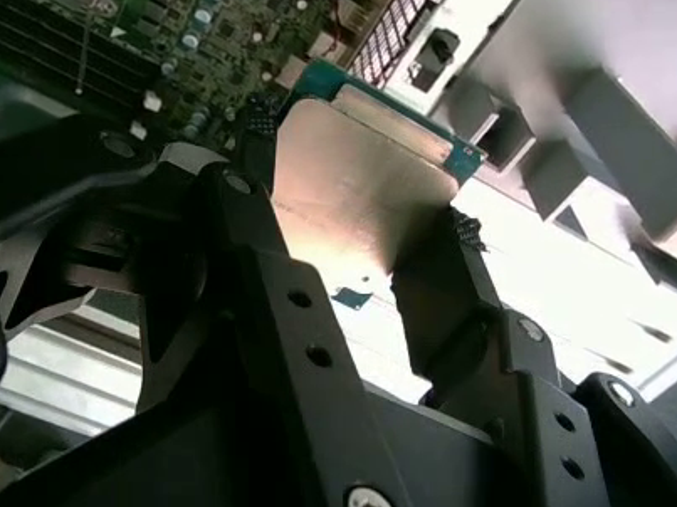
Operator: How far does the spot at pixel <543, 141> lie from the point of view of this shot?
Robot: roughly 40.5 cm
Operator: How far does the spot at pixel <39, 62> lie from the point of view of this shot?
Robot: roughly 34.7 cm
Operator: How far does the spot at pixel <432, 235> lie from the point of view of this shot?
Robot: roughly 15.2 cm
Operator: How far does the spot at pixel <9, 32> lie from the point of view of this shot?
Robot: roughly 33.6 cm
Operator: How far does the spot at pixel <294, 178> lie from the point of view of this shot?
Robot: roughly 14.3 cm
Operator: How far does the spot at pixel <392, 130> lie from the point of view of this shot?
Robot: roughly 13.9 cm
